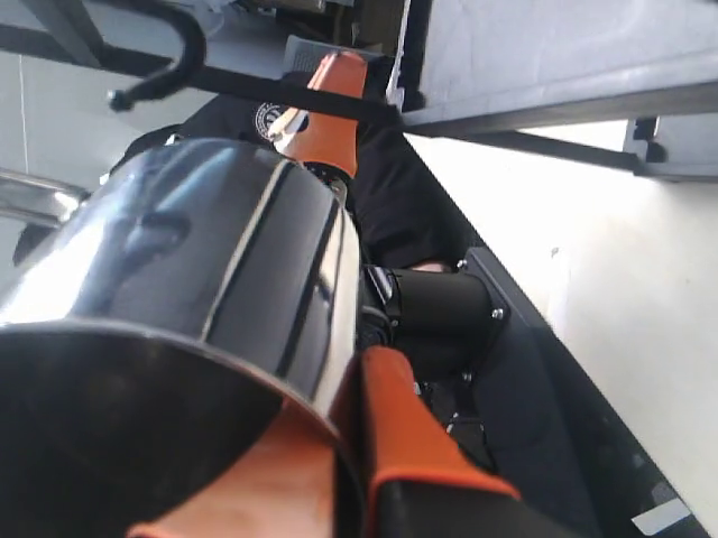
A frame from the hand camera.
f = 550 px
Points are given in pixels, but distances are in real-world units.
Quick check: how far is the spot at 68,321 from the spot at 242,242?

31 millimetres

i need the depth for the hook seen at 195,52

122 millimetres

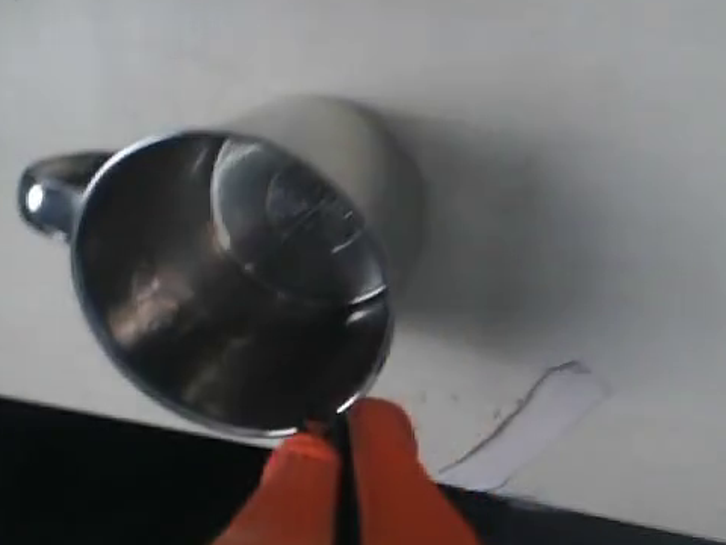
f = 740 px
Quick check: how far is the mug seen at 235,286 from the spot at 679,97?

147 millimetres

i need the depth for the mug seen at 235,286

249 millimetres

